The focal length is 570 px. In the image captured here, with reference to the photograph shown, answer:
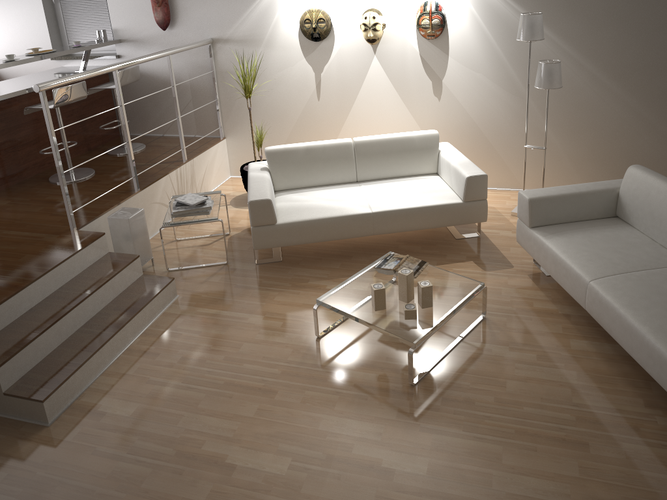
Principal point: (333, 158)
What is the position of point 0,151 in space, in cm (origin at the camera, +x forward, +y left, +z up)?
(492, 287, 6)

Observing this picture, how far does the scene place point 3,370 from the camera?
290cm

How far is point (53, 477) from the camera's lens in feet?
8.41

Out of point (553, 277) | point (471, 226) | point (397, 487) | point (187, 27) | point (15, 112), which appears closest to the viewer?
point (397, 487)

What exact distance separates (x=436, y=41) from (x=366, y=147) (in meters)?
1.24

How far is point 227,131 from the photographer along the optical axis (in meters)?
6.08

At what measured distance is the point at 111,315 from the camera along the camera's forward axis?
138 inches

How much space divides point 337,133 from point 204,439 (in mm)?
3454

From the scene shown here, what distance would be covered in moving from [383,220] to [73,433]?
2332mm

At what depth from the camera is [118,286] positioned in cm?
373

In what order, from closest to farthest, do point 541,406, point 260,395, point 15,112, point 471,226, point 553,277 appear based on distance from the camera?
1. point 541,406
2. point 260,395
3. point 553,277
4. point 471,226
5. point 15,112

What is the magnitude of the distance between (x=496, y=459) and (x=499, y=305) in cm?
122

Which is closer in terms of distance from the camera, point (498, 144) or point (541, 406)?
point (541, 406)

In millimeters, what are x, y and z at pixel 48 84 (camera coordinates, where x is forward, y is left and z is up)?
(3766, 1881, 492)

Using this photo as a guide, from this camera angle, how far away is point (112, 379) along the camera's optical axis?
3.17m

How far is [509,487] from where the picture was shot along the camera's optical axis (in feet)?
7.75

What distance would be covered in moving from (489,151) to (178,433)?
12.0 feet

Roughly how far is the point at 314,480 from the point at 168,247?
2667mm

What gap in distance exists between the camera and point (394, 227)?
4.22 metres

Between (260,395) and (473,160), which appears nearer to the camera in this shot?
(260,395)

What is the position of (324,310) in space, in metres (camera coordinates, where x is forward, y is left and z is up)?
(3.68, 0.06, -0.98)

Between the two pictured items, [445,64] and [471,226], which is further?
[445,64]

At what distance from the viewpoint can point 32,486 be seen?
2.52 metres
